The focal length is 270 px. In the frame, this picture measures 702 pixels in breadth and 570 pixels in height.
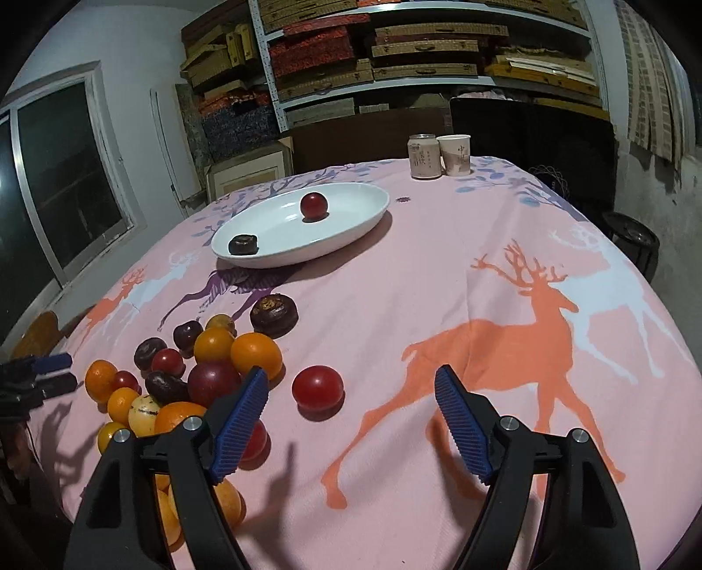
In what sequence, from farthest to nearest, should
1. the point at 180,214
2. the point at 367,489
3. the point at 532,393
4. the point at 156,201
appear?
the point at 180,214 → the point at 156,201 → the point at 532,393 → the point at 367,489

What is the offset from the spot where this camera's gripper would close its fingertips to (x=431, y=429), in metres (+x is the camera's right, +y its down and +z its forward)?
(0.043, 0.036, 0.003)

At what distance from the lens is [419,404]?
14.4 cm

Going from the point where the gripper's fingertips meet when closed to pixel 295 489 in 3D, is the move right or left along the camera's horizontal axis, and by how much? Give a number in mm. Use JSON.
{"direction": "left", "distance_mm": 32}

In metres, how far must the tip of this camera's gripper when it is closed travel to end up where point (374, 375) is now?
0.045

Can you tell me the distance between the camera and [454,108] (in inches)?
38.00

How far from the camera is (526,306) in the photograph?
19.0cm

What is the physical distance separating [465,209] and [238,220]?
352 millimetres

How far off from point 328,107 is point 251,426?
5.089ft

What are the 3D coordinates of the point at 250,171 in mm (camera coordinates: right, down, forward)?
(-600, -749, 1378)

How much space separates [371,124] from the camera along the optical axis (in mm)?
1178

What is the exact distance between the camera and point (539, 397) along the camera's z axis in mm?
129

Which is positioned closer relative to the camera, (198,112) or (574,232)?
(574,232)

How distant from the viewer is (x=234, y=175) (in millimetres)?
1405

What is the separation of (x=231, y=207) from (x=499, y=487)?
2.325 feet

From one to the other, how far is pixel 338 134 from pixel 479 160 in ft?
3.070

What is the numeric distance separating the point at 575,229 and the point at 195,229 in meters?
0.707

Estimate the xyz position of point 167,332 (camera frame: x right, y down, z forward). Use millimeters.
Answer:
(-212, 38, 254)

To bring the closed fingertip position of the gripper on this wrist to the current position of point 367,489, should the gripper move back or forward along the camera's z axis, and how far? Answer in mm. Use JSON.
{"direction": "back", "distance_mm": 18}

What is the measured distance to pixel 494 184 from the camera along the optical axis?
40.7 centimetres

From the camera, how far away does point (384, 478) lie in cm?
11.5

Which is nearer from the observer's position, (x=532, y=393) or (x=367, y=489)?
(x=367, y=489)

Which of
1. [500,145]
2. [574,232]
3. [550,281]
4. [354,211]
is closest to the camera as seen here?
[550,281]

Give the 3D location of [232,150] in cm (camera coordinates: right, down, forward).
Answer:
(-79.3, -97.8, 145.2)

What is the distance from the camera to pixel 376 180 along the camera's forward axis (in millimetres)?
527

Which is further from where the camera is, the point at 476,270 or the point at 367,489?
the point at 476,270

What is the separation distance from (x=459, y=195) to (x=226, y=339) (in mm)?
390
